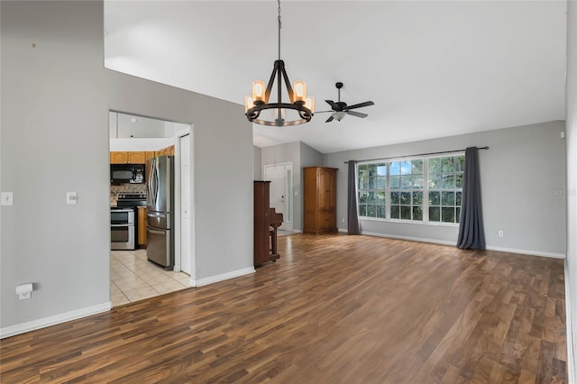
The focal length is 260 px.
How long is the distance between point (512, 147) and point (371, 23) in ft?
13.8

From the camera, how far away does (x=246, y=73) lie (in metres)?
4.48

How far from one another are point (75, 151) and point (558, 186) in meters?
7.39

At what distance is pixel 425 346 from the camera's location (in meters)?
2.07

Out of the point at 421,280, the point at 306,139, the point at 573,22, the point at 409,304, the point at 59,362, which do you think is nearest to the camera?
the point at 573,22

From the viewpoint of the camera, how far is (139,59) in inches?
163

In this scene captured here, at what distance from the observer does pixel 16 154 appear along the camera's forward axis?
2.28m

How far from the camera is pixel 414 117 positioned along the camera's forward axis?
5387mm

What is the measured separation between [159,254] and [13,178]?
222 cm

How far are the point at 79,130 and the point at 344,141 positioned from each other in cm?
598

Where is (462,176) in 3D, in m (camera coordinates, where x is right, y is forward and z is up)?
(3.95, 5.93, 0.36)

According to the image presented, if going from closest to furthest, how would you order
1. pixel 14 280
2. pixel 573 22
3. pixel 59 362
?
pixel 573 22, pixel 59 362, pixel 14 280

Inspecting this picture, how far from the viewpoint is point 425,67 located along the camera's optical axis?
3859 mm

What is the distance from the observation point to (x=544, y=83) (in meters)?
3.88

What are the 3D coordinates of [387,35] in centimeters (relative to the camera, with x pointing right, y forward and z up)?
(126, 333, 200)

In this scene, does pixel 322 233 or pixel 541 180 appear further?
pixel 322 233

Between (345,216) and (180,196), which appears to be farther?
(345,216)

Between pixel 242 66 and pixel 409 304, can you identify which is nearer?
pixel 409 304

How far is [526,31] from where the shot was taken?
118 inches

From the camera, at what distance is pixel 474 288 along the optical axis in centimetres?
329

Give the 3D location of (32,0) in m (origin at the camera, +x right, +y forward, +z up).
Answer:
(-2.32, 2.36, 1.73)

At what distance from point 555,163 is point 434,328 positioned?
15.3 ft

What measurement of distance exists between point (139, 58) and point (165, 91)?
1.66 metres
